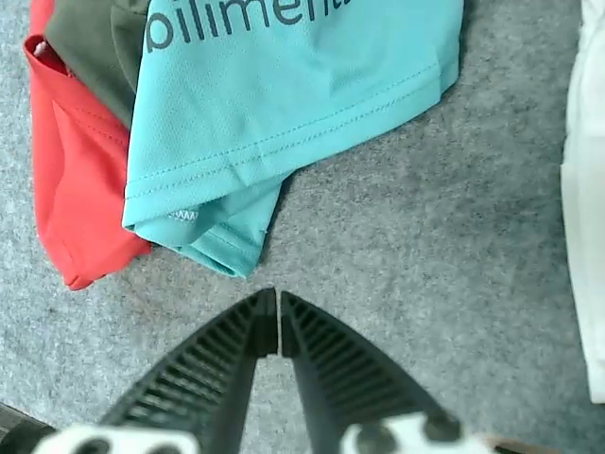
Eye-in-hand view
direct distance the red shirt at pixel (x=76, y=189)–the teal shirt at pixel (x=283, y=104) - 0.114 m
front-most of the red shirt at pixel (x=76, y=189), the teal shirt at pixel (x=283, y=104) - The teal shirt
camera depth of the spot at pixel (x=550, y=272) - 0.191 m
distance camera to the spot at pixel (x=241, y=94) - 0.171 m
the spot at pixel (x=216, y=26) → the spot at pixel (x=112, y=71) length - 0.053 m
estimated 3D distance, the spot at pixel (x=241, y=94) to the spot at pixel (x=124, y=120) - 0.055 m
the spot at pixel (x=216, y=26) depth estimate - 0.161 m
